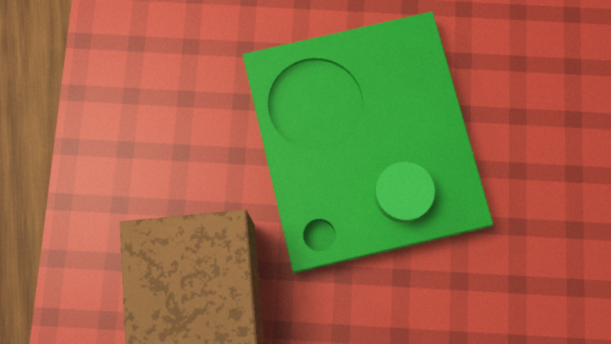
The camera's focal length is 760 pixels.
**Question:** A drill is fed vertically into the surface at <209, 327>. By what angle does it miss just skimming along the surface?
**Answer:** 90 degrees

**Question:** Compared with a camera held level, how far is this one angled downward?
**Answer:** 79 degrees

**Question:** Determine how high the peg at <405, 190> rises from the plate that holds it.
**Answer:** 1.1 centimetres

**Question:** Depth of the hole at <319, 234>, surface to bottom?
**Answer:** 0.9 centimetres

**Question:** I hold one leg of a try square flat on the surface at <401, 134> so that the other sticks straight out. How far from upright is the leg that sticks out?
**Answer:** 0 degrees

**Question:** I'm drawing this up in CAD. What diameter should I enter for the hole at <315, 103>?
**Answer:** 4.8 centimetres

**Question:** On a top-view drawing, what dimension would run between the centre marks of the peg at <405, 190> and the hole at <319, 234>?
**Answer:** 4.5 centimetres

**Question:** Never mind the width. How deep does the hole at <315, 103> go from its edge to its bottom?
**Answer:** 0.4 centimetres

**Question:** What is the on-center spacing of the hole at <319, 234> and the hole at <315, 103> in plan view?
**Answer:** 6.6 centimetres

